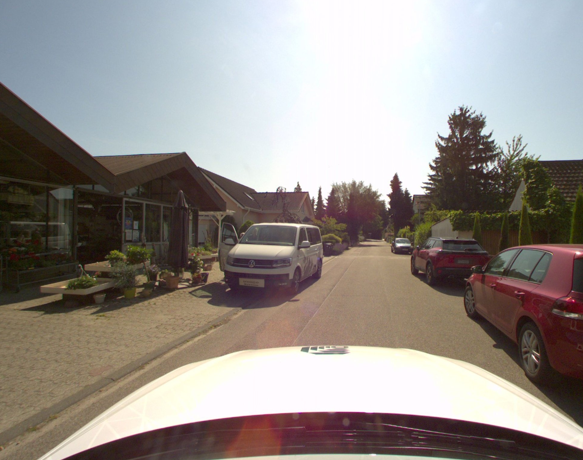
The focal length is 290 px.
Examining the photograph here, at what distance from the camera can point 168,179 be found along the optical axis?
13.8 metres

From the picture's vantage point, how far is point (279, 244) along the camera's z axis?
25.3 ft

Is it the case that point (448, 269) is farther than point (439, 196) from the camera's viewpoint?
No

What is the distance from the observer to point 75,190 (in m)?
9.77

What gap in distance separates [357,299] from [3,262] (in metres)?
8.85

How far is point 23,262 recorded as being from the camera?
7.85 meters

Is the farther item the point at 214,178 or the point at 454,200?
the point at 454,200

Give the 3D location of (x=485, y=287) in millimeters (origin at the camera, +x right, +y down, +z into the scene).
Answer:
(3069, 901, 4301)

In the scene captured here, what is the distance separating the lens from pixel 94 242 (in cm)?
1441

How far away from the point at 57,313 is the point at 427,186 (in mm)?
51774

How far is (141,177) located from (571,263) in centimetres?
1098

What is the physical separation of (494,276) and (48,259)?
34.3 ft

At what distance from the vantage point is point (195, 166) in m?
13.0

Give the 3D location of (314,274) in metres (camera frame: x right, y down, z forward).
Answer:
(0.88, 1.59, 10.46)

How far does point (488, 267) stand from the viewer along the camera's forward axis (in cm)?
457

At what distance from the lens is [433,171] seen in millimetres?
40306

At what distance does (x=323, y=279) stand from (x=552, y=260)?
7.27 m

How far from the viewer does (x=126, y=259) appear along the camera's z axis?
24.7ft

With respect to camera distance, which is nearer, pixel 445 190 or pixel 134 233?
pixel 134 233

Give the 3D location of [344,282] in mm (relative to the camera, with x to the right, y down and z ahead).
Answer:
(1696, 1641, 8980)

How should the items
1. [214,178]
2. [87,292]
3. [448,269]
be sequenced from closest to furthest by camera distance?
[87,292]
[448,269]
[214,178]

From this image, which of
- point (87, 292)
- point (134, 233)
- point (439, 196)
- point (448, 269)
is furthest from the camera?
point (439, 196)

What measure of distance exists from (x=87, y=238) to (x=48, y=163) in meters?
4.71
